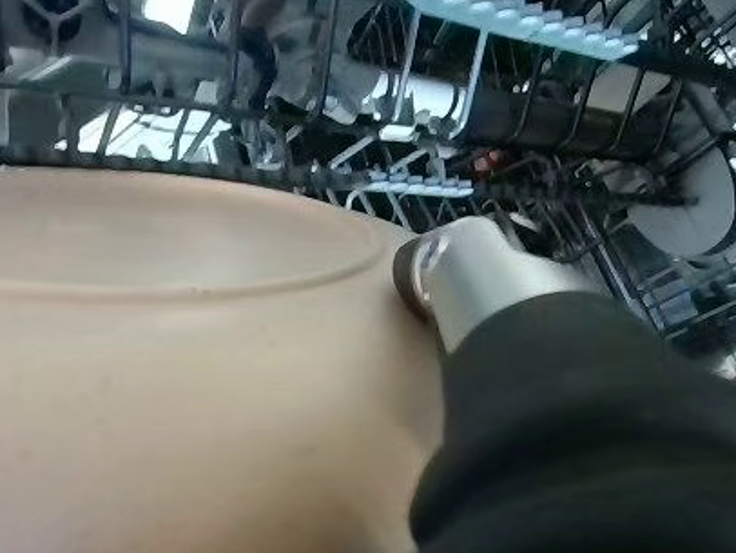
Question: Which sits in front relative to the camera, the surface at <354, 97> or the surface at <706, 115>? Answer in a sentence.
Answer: Of the surface at <354, 97> and the surface at <706, 115>, the lower depth value goes to the surface at <354, 97>.

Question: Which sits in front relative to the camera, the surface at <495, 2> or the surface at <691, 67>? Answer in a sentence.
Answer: Of the surface at <495, 2> and the surface at <691, 67>, the lower depth value goes to the surface at <495, 2>.

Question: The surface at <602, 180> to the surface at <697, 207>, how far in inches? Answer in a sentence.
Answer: The actual distance between the surface at <602, 180> and the surface at <697, 207> is close to 2.1 inches.

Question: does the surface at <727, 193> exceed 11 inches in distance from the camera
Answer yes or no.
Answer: yes

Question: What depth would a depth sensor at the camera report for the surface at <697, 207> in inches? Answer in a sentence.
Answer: The distance from the camera to the surface at <697, 207> is 14.1 inches.

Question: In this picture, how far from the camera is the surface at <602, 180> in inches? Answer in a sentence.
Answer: The camera is separated from the surface at <602, 180> by 14.1 inches.

